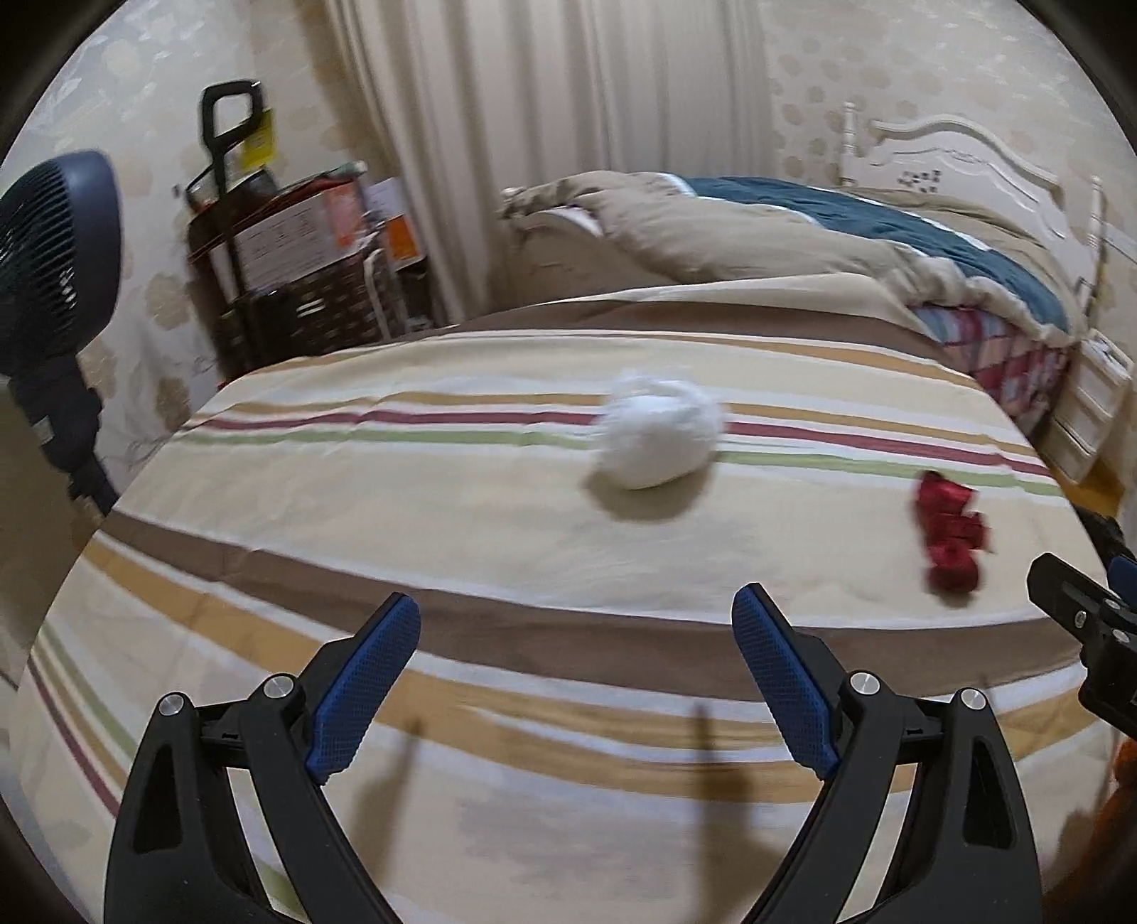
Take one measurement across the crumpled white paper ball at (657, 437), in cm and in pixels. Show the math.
Actual span ≈ 4.7 cm
Endpoints: (650, 487), (666, 380)
Span in the image = √((666 - 650)² + (487 - 380)²) = 108 px
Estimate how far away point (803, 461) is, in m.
0.200
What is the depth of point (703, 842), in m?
0.088
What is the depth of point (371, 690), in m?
0.083
